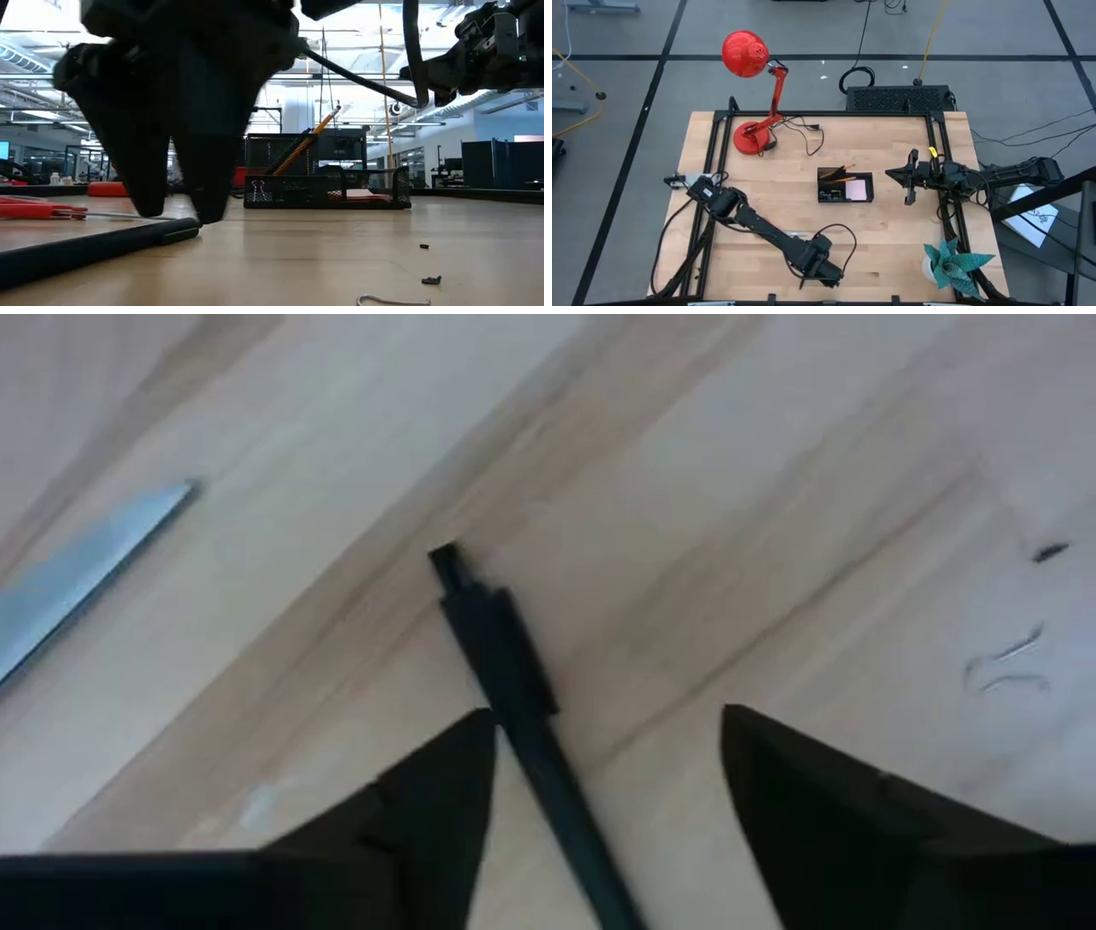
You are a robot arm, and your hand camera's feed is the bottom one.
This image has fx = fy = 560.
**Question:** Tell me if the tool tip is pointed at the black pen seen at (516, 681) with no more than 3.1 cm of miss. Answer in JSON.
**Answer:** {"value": true}

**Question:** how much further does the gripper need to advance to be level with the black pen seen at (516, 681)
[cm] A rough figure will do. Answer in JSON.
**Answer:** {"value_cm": 1}

